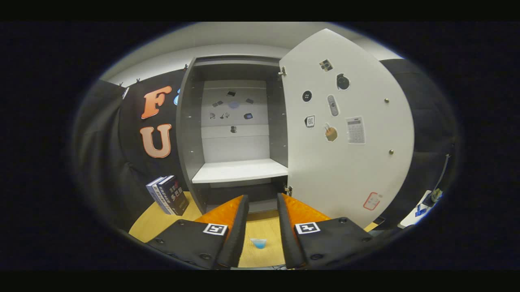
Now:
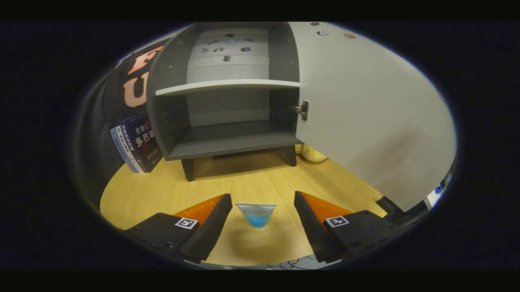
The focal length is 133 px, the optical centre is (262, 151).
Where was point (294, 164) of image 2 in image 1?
hidden
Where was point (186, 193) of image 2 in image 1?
hidden
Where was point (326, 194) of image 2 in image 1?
hidden
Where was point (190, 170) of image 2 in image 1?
hidden
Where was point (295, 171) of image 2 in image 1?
hidden
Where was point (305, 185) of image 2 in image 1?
hidden
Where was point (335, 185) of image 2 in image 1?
hidden
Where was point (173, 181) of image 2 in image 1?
hidden
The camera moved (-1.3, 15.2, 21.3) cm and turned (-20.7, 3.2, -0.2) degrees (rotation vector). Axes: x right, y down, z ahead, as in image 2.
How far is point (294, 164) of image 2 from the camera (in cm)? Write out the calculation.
In image 1: hidden, so can't triangulate
Depth ≈ 41.9 cm
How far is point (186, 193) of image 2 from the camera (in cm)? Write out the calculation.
In image 1: hidden, so can't triangulate
Depth ≈ 30.2 cm
